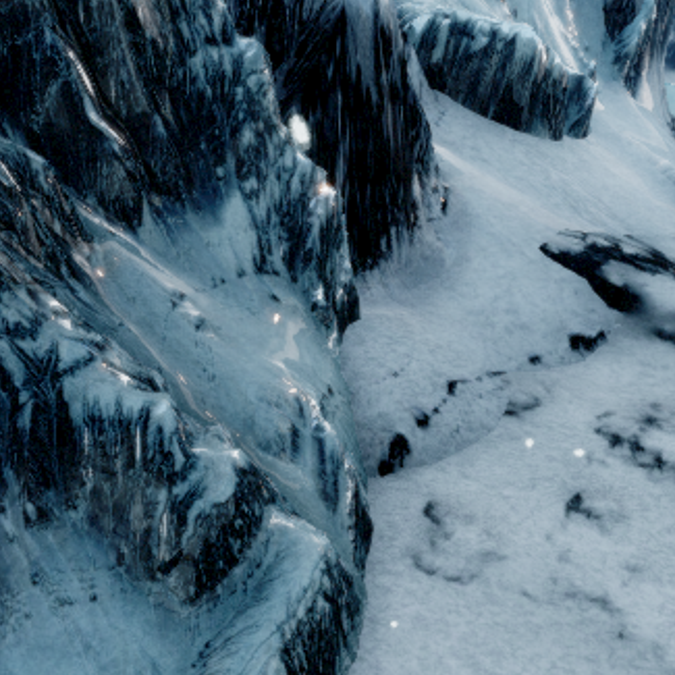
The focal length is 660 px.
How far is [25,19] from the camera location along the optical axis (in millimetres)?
4891

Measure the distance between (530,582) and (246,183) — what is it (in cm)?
394

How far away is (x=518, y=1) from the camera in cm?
1517

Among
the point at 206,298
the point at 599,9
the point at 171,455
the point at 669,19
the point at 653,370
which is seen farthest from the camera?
the point at 669,19

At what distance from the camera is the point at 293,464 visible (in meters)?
4.52

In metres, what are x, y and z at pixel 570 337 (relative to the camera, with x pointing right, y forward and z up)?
(2.75, 7.79, -0.05)

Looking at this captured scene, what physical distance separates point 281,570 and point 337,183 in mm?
4479

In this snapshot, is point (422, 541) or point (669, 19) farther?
point (669, 19)

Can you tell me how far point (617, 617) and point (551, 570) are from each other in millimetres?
579

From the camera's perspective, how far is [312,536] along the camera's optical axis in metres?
3.79

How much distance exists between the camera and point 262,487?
388cm

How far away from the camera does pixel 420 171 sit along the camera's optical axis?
8.88 meters

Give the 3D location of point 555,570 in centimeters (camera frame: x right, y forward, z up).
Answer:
(166, 470, -177)

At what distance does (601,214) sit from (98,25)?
28.6 ft

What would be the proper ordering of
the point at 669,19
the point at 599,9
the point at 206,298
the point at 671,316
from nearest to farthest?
the point at 206,298, the point at 671,316, the point at 599,9, the point at 669,19

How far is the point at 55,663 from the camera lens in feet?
10.3

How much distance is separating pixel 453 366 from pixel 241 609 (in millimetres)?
3962

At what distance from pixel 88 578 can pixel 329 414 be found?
233cm

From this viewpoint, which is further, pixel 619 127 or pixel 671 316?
pixel 619 127

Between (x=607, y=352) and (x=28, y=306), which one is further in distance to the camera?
(x=607, y=352)

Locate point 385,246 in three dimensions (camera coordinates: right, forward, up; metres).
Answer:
(0.57, 7.88, 0.96)

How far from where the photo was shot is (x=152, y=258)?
5.15m

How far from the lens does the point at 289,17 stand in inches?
289
